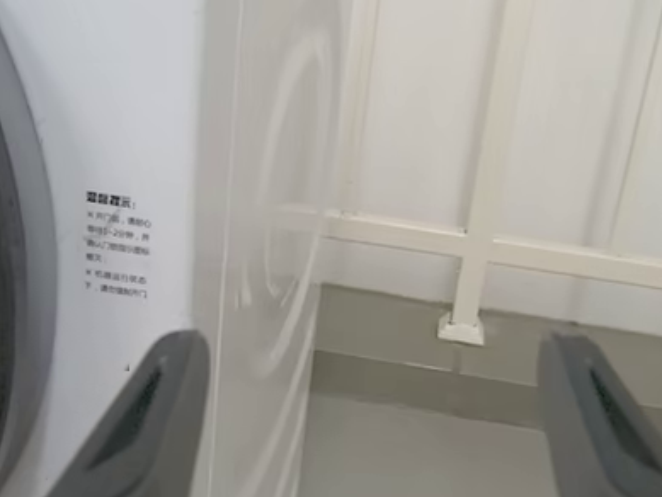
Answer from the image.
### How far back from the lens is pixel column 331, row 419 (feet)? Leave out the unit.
4.1

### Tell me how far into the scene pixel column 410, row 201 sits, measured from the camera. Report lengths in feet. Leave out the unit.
4.8

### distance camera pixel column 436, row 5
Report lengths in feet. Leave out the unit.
4.5

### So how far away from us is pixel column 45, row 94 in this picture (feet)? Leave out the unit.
1.2

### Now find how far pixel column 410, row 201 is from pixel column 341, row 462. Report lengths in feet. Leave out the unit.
1.7

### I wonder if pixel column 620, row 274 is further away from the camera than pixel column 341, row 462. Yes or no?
Yes.

